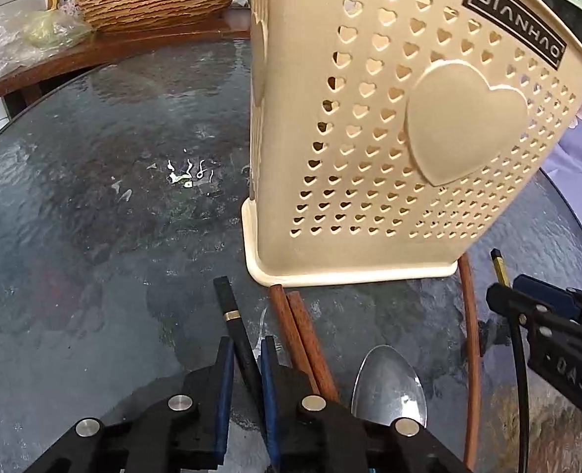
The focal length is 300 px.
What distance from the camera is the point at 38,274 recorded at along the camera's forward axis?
0.127 m

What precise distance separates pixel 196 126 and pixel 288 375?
0.715ft

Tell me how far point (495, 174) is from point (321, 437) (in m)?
0.121

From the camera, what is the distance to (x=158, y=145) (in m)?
0.214

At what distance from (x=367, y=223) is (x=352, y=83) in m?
0.064

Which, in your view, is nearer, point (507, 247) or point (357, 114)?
point (357, 114)

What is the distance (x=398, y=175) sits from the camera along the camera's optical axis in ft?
0.334

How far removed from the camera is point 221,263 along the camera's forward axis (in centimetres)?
15.4

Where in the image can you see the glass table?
[51,231]

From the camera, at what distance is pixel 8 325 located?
104 mm

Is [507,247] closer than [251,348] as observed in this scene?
No

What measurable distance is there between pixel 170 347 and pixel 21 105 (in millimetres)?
762

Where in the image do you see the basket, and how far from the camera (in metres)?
(397, 132), 0.085 metres

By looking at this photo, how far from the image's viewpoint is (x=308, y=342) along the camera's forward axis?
128mm

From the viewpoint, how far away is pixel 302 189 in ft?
0.331

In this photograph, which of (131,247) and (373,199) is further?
(131,247)

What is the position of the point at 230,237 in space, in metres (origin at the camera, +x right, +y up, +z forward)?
(-0.033, 0.000, 0.166)

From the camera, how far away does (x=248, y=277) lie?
15.1 centimetres

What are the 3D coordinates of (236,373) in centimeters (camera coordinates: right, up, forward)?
(-2.2, -5.9, 11.9)
